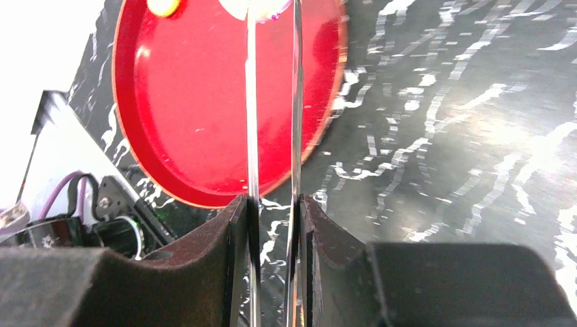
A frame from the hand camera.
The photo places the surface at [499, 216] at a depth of 8.4 inches.
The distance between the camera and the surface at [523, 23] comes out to 7.9 inches.
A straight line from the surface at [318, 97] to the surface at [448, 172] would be 4.9 inches long.
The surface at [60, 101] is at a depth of 19.2 inches.
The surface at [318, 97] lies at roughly 10.6 inches from the camera.
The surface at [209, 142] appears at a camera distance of 13.1 inches.
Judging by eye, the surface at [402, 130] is 9.5 inches from the camera.
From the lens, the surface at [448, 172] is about 9.0 inches away.
